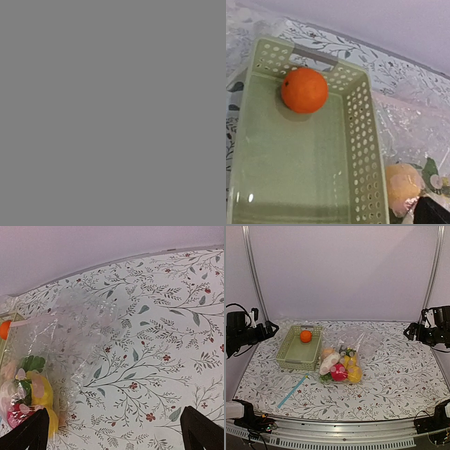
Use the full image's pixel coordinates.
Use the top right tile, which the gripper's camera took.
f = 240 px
Q1. How far does the hand need to go straight ahead to be even with the basket at (370, 159)? (Unit: cm)
A1. 20.7 centimetres.

Q2. Need the left-right offset of the basket at (370, 159) wrt the fingertips. (Unit: cm)
A2. Right: 8.5 centimetres.

